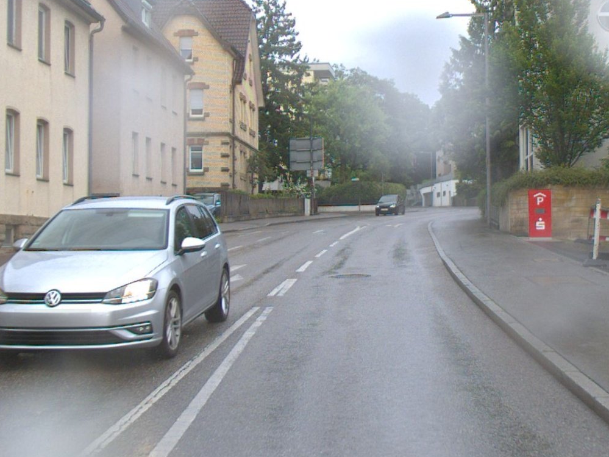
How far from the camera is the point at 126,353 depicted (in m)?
9.09

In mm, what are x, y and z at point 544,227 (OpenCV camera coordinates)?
(6990, -29, 28392)

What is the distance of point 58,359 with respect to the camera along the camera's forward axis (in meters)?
8.98

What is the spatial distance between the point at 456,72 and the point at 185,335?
39.4 metres

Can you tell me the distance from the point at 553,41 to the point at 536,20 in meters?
7.07

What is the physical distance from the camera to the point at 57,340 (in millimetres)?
9051

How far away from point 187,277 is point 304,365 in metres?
1.37

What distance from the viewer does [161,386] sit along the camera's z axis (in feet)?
26.2

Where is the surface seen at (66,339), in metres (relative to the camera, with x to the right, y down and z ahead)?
(-2.12, 0.94, 9.05)

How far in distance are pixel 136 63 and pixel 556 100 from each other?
51.5 ft

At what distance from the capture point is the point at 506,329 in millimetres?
10718

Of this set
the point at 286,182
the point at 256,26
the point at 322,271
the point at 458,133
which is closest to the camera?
the point at 322,271

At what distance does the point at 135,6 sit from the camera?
39.1 meters

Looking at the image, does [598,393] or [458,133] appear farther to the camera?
[458,133]

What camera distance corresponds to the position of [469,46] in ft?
153

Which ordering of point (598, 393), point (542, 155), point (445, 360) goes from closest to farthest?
point (598, 393) → point (445, 360) → point (542, 155)

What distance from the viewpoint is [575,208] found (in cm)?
3000

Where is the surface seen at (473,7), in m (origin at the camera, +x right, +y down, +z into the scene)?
(8.19, -10.20, 46.83)

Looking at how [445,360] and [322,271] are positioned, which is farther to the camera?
[322,271]

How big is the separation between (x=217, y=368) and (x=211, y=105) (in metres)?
49.1

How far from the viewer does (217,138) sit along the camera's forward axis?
57.1m

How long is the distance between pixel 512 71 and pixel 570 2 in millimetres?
4335

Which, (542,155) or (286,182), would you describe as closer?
(542,155)
